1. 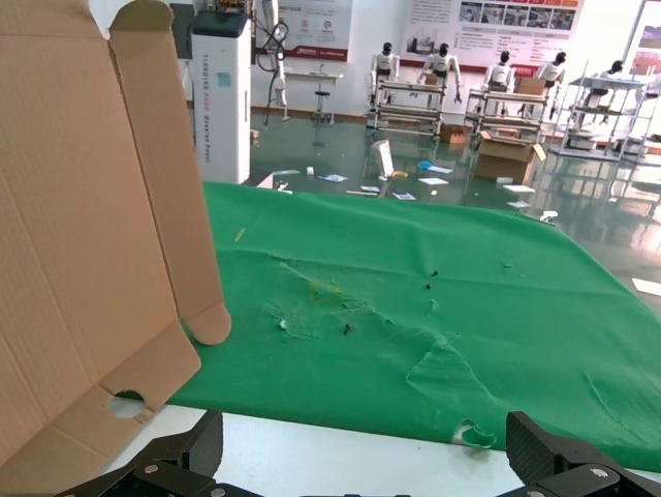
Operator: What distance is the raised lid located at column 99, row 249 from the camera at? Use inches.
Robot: 11.5 in.
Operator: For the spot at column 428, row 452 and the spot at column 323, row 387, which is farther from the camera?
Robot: The spot at column 323, row 387.
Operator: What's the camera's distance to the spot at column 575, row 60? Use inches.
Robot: 192.3 in.
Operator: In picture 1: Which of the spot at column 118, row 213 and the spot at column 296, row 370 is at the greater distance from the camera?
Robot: The spot at column 296, row 370.
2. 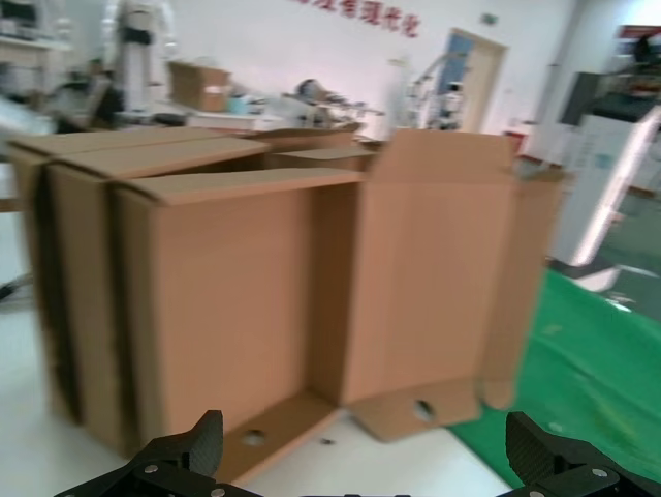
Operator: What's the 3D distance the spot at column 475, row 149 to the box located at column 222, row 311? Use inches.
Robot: 10.7 in.
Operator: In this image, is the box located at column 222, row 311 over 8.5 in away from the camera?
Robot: Yes.
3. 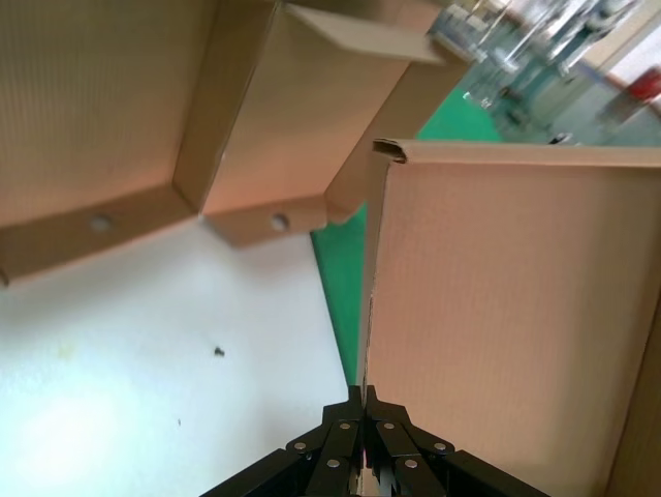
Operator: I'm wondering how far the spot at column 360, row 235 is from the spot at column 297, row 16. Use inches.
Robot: 12.1 in.
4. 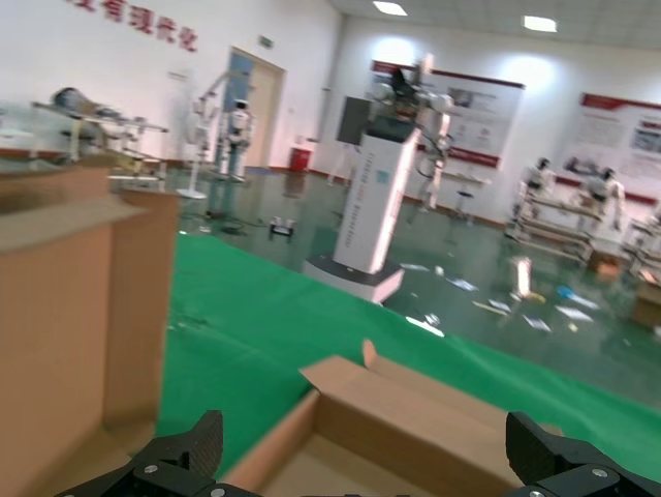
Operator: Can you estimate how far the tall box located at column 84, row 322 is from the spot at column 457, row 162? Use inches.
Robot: 269.9 in.
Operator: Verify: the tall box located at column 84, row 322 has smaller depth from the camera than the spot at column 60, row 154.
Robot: Yes.
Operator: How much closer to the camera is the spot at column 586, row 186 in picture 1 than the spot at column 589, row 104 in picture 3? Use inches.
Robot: 28.9 in.
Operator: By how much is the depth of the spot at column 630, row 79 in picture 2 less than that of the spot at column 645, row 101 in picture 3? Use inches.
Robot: 109.7 in.
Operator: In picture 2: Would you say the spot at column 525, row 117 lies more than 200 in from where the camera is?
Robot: Yes.
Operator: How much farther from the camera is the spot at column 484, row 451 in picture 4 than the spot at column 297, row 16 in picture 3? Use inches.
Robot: 6.2 in.
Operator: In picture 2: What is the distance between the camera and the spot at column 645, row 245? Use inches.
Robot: 162.4 in.
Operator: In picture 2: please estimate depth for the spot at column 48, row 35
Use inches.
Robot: 94.8 in.
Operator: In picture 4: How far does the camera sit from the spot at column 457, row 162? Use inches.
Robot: 260.8 in.
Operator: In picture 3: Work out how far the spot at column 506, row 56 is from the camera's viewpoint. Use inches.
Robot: 171.8 in.
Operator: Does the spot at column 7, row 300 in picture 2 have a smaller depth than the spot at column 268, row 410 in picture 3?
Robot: No.
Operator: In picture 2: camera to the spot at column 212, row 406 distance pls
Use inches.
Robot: 13.1 in.
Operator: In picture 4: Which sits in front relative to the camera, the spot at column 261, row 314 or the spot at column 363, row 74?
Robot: The spot at column 261, row 314.
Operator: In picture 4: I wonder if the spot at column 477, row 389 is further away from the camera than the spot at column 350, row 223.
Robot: No.
